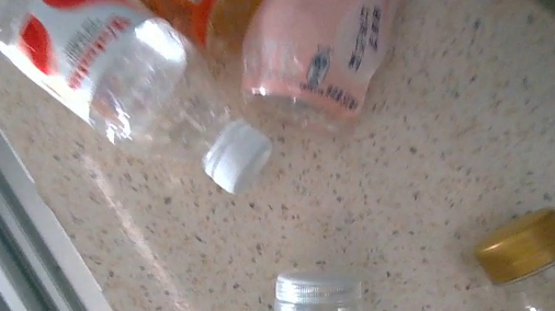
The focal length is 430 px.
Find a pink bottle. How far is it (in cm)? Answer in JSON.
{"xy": [328, 31], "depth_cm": 17.2}
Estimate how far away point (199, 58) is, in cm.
20.5
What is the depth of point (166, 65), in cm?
19.1
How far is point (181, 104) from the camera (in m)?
0.20
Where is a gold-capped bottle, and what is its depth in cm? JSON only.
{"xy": [528, 245], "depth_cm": 17.8}
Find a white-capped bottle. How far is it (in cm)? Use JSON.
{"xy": [115, 52], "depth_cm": 18.5}
